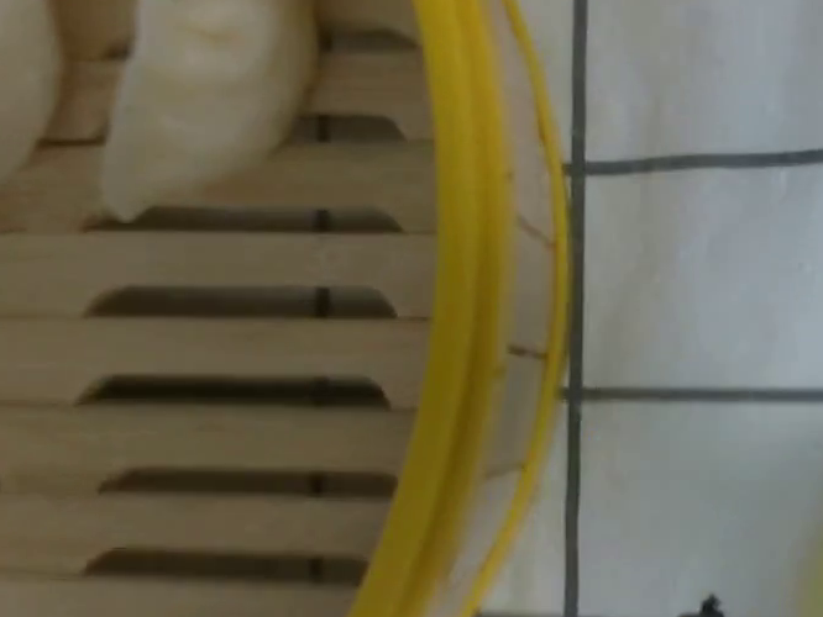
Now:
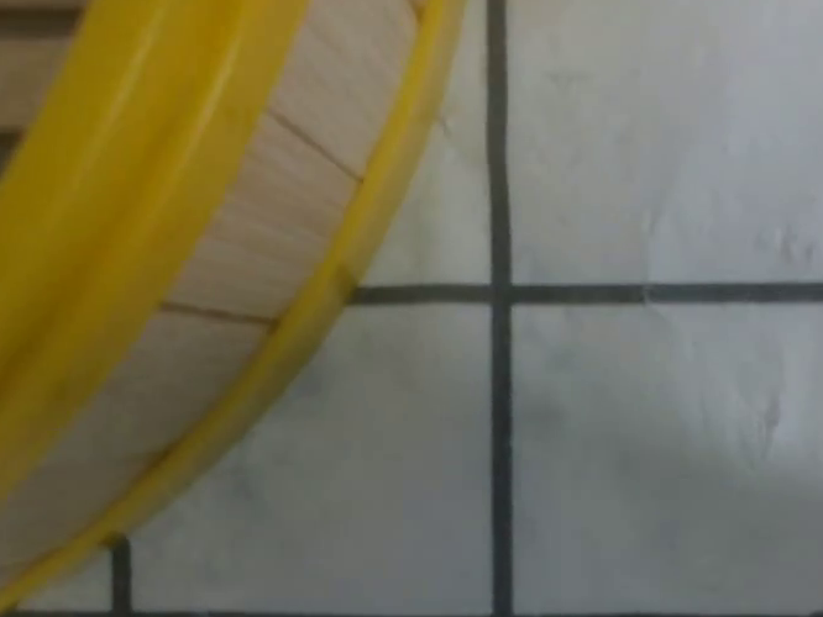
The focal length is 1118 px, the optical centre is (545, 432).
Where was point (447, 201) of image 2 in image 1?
[529, 560]
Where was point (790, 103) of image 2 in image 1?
[758, 504]
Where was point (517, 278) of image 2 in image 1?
[574, 613]
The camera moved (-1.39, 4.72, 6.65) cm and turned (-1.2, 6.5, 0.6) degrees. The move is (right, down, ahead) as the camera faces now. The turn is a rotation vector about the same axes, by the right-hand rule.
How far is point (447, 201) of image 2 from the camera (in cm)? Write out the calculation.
Same point in image 1: (529, 560)
Lens distortion: small
With the camera's turn undone = (529, 560) rotated by (1.2, -6.5, -0.6) degrees = (403, 538)
Shift in y = 538 − 201 = 337 px
Pixels from centre = 538 − 432 = 106 px
Depth = (focal length × move down − pixels from centre × move ahead) / shift = (1118 × 4.72 − 106 × 6.65) / 337 = (5276.96 − 704.9) / 337 = 4572.06 / 337 = 13.6 cm
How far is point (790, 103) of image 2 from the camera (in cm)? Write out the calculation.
Same point in image 1: (758, 504)
Lens distortion: small
With the camera's turn undone = (758, 504) rotated by (1.2, -6.5, -0.6) degrees = (629, 478)
Shift in y = 478 − 103 = 375 px
Pixels from centre = 478 − 432 = 46 px
Depth = (focal length × move down − pixels from centre × move ahead) / shift = (1118 × 4.72 − 46 × 6.65) / 375 = (5276.96 − 305.9) / 375 = 4971.06 / 375 = 13.3 cm
